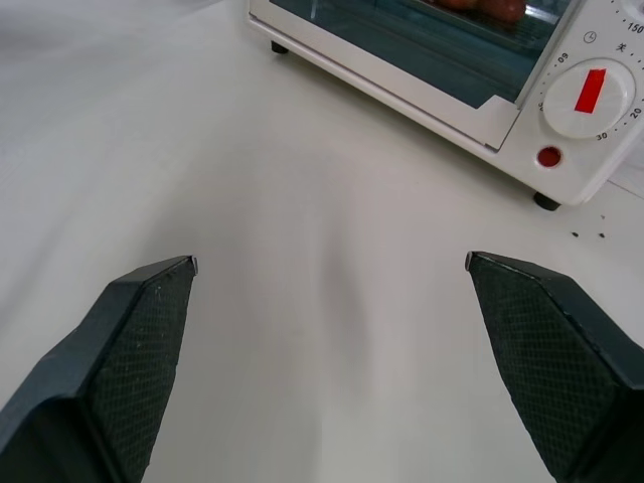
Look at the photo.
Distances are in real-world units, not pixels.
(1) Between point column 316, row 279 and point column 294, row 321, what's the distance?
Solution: The actual distance between point column 316, row 279 and point column 294, row 321 is close to 29 mm.
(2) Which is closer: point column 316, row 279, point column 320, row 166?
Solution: Depth-wise, of point column 316, row 279 and point column 320, row 166, the nearer is point column 316, row 279.
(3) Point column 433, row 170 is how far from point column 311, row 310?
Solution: The straight-line distance between point column 311, row 310 and point column 433, row 170 is 155 mm.
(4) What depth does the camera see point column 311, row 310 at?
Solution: The camera's distance to point column 311, row 310 comes out to 200 mm.
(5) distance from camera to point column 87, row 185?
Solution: The camera sees point column 87, row 185 at a depth of 231 mm.
